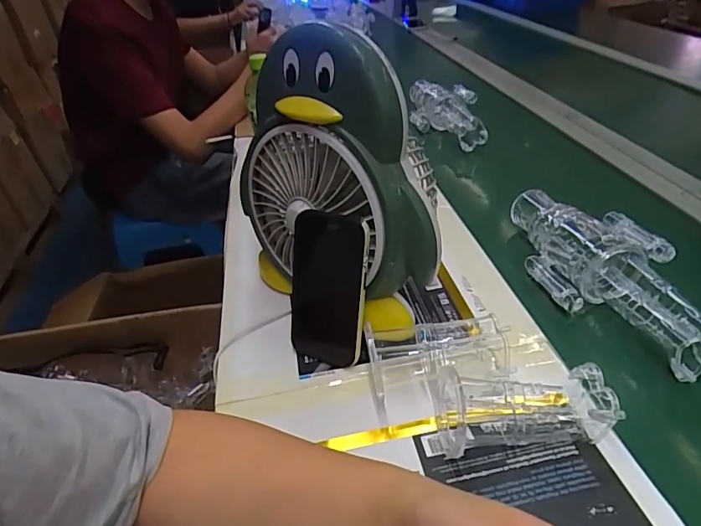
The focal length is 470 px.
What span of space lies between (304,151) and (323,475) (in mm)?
286

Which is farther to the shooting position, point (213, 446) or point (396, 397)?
point (396, 397)

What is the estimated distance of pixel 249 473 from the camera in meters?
0.331

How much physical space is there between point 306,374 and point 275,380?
0.106 feet

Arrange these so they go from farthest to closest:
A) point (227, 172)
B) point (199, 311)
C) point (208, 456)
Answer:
point (227, 172) → point (199, 311) → point (208, 456)

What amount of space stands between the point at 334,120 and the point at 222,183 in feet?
2.828

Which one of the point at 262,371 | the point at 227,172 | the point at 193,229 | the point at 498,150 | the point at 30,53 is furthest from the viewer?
the point at 30,53

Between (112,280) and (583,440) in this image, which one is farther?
(112,280)

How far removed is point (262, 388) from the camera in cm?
46.9

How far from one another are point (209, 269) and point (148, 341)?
1.630ft

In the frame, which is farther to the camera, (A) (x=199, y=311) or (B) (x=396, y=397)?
(A) (x=199, y=311)

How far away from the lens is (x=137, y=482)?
31.8 cm

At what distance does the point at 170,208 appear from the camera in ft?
4.271

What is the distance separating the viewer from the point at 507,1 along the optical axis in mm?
1699

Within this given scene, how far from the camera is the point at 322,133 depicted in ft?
1.389

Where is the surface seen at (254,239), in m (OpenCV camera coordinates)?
(-0.203, -0.050, 1.001)

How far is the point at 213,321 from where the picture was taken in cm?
78.0

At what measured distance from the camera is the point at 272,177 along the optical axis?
496 millimetres

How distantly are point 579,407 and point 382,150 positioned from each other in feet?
0.949

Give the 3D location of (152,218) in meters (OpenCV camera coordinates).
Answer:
(-0.555, -0.125, 1.326)

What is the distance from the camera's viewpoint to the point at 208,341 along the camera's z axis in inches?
31.59

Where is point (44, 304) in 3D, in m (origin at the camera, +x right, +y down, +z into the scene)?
(-1.191, 0.161, 1.849)

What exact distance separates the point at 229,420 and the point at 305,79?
0.303 metres
